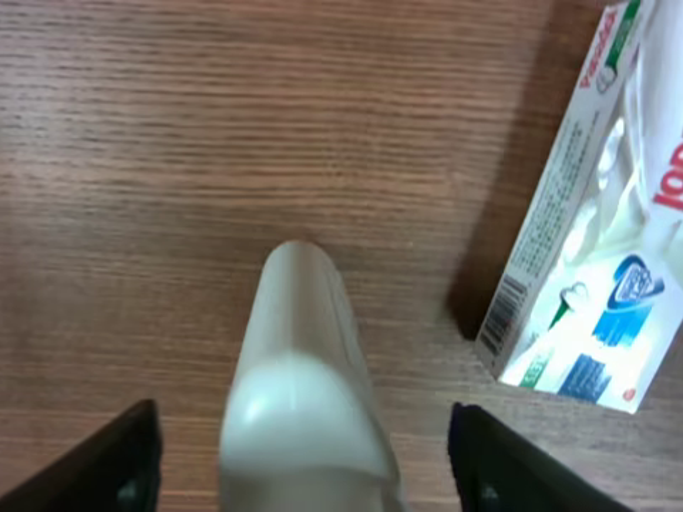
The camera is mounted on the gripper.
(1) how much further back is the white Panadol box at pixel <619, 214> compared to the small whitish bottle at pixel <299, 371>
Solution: approximately 57 millimeters
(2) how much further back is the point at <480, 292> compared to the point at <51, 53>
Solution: approximately 32 millimeters
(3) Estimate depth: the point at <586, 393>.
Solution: approximately 154 millimeters
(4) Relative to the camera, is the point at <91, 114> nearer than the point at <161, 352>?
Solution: yes
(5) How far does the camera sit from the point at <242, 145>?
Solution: approximately 149 millimeters
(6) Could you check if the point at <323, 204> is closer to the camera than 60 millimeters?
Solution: no
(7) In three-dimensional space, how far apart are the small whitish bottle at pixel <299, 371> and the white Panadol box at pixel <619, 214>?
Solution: approximately 109 millimeters
